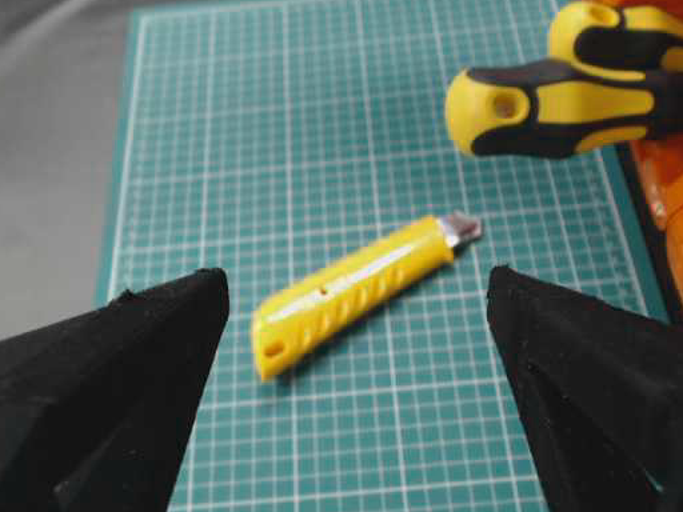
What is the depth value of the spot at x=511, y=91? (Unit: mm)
268 mm.
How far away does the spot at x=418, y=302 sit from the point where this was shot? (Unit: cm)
44.3 cm.
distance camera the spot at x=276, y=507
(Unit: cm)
39.1 cm.
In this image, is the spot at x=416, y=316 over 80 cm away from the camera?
No.
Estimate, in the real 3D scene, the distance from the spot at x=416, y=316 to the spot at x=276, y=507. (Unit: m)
0.117 m.
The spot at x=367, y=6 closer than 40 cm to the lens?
No.
